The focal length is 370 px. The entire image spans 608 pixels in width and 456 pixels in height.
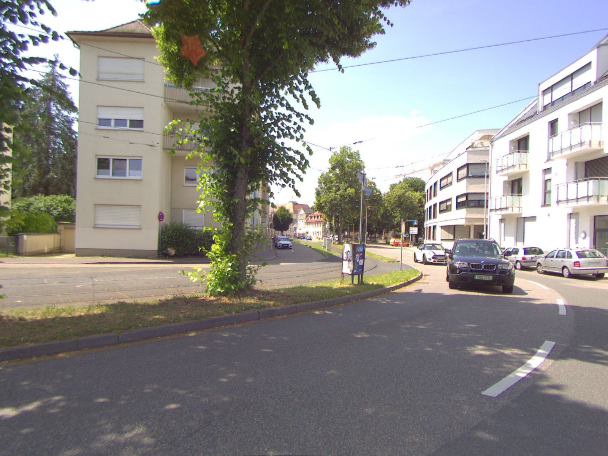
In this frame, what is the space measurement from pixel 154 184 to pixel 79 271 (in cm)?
1025

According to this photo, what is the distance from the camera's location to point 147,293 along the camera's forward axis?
9.89m

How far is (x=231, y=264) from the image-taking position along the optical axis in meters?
8.31

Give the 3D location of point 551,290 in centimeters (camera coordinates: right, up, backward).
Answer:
(750, -184, -1182)

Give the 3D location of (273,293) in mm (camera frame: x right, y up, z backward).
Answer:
(-705, -1423, -8373)

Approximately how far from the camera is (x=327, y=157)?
70283 mm

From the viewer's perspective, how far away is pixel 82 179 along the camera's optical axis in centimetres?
2287

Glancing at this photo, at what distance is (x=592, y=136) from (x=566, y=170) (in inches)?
119

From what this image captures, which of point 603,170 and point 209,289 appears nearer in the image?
point 209,289

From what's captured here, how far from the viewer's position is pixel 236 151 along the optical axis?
849 cm

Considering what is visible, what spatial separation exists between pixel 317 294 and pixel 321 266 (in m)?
11.5

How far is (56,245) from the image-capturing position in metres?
30.4

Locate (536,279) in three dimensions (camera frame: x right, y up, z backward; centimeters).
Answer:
(920, -198, -1541)

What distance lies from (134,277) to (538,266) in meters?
21.2

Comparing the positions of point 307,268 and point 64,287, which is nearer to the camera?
point 64,287

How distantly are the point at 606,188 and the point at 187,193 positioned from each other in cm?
2527

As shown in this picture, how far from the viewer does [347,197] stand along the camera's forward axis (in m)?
68.0

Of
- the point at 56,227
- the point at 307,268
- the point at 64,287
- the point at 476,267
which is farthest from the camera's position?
the point at 56,227

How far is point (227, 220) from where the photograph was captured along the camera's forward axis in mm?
8815

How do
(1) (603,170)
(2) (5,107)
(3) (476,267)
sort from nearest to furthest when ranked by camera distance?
(2) (5,107)
(3) (476,267)
(1) (603,170)

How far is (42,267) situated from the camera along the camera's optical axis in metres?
14.6

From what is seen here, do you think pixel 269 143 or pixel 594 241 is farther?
pixel 594 241

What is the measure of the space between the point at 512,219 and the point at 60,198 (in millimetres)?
40448
